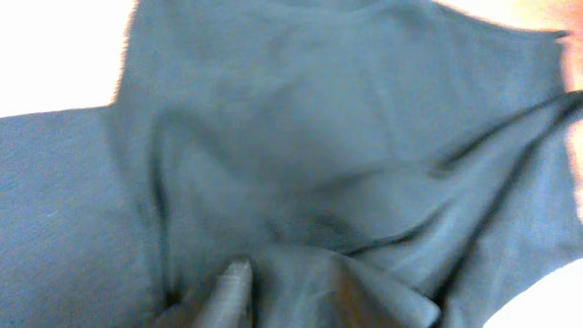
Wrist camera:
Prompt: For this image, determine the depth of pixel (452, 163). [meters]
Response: Around 0.289 meters.

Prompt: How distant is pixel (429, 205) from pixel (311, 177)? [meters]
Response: Around 0.122 meters.

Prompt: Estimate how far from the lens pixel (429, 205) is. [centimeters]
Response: Around 25.9 centimeters.

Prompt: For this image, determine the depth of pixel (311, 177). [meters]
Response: Around 0.209 meters.

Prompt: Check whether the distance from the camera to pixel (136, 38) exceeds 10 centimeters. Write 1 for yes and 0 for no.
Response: 1

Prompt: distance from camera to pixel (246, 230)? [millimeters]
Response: Around 180 millimeters.

